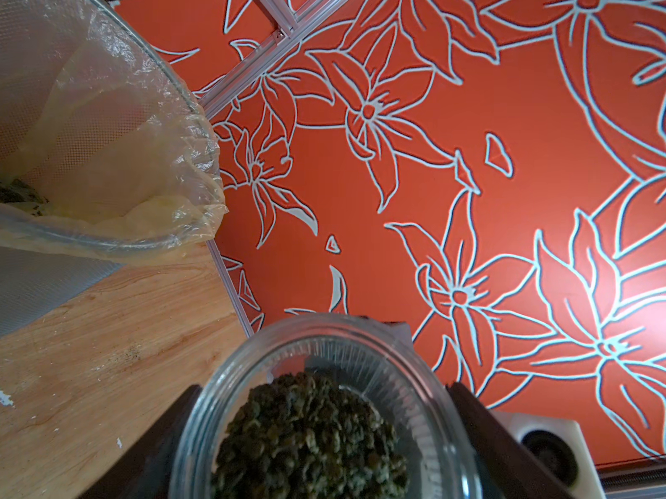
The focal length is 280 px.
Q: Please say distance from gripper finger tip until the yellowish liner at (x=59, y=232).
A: 17.5 cm
